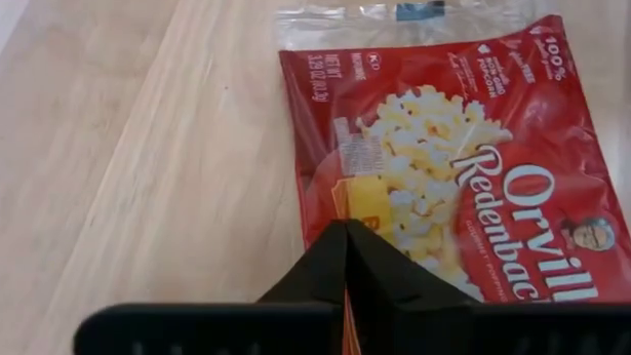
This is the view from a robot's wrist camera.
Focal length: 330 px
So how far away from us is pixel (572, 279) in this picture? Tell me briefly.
Somewhere near 10.0 cm.
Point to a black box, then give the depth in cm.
I don't see the black box anywhere in the frame.
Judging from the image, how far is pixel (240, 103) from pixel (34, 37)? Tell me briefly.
Estimated: 7.2 cm.
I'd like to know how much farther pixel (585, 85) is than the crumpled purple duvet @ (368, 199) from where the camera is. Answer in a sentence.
I don't see a crumpled purple duvet.
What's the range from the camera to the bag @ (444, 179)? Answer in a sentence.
I'd say 11.0 cm.
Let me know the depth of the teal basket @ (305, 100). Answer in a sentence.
The camera can't see the teal basket from here.
